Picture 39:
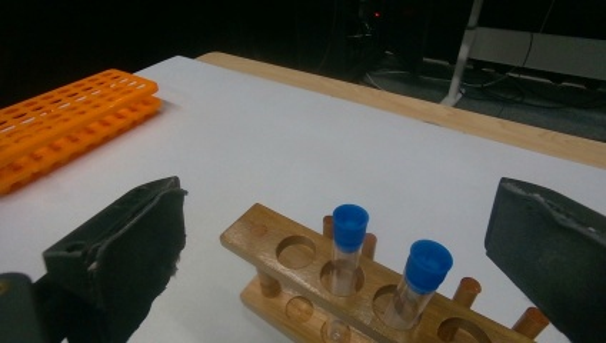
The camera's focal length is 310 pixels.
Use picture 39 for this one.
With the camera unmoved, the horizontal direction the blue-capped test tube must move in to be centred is left.
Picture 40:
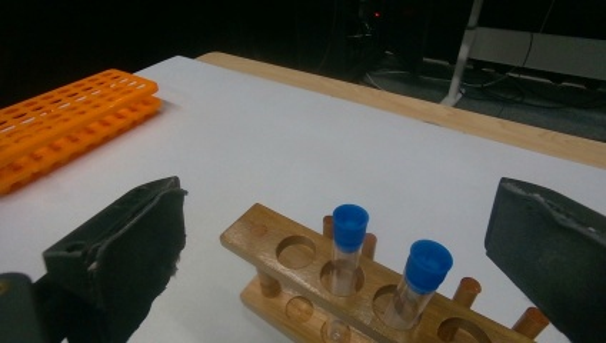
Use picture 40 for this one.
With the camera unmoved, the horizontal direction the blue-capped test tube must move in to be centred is left.
